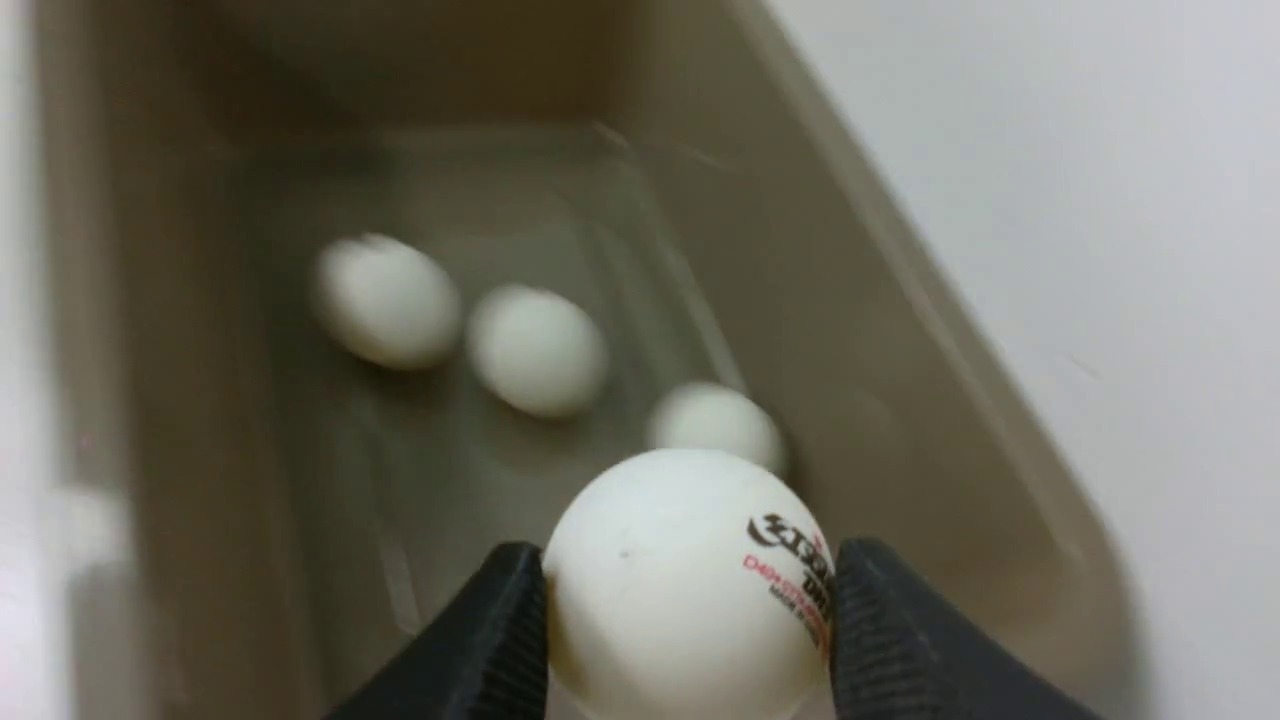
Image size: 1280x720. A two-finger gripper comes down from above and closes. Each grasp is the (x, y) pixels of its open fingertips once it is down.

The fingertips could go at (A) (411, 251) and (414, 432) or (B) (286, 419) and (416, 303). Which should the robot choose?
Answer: A

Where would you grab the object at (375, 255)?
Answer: [[342, 397], [461, 285]]

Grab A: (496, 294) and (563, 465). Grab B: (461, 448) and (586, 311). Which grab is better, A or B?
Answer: B

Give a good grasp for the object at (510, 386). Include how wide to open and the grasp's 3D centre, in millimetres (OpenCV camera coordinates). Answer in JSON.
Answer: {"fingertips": [[505, 481], [585, 304]], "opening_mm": 80, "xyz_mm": [-38, 3, 313]}

